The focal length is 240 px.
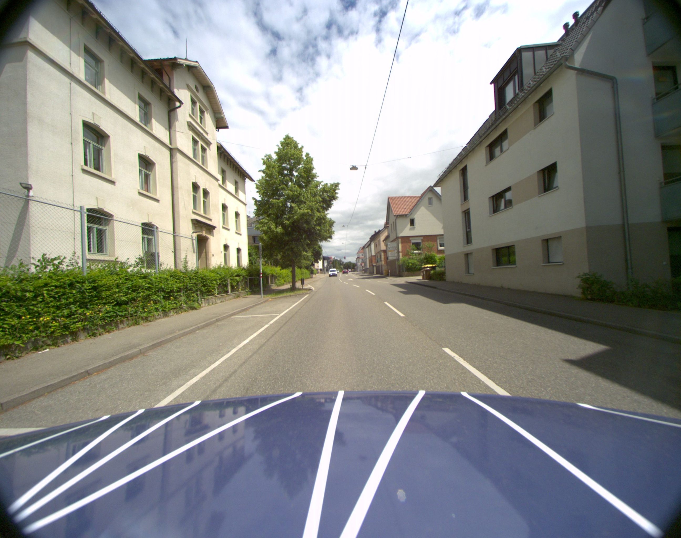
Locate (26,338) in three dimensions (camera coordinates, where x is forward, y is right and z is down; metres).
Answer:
(4.74, -6.24, 1.32)

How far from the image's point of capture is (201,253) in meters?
18.6

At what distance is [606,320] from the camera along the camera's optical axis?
583 cm

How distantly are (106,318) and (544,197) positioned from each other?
15257 mm

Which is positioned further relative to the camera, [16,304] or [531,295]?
[531,295]

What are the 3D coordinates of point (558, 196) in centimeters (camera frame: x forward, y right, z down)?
(894, 810, -282)

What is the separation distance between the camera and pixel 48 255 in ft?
28.6

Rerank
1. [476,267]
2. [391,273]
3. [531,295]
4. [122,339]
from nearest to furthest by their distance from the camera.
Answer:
[122,339], [531,295], [476,267], [391,273]

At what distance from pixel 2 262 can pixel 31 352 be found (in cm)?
661

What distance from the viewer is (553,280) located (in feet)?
30.7

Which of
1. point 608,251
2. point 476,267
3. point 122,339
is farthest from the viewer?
point 476,267

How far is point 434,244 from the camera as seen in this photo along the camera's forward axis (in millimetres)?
30019

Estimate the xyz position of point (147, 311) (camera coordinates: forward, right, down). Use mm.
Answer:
(7576, -6146, 1274)

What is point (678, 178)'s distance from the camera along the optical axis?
825cm

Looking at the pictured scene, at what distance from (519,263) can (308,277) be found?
33.6 metres

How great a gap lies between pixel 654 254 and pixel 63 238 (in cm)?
2117

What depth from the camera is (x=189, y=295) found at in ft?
32.4

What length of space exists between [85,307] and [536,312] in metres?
12.2

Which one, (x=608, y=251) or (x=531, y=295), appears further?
(x=531, y=295)

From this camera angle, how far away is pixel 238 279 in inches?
560

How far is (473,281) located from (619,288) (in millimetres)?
7245

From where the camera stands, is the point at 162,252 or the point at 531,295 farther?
the point at 162,252

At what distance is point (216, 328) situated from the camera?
25.1ft
